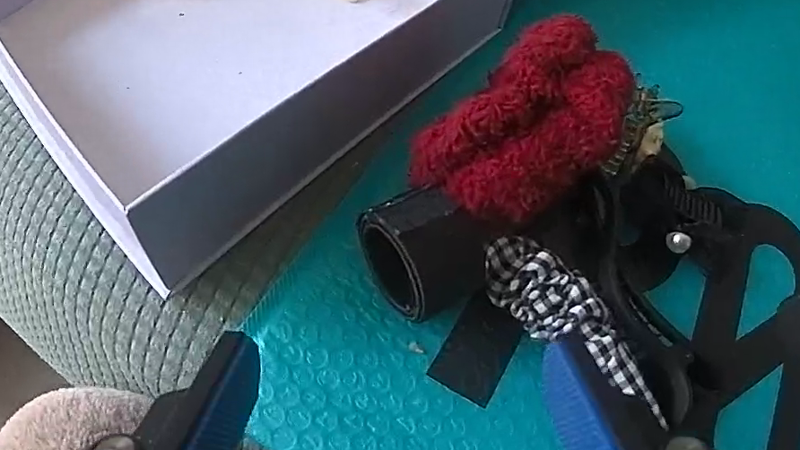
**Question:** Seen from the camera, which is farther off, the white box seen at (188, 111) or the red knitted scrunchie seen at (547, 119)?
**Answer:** The white box, I'd say.

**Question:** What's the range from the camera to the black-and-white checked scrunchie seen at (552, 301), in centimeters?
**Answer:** Maybe 17.8 cm.

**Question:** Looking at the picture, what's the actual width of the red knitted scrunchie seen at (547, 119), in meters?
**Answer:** Approximately 0.044 m.

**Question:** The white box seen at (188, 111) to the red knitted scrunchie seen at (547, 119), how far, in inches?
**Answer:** About 6.2 in apart.

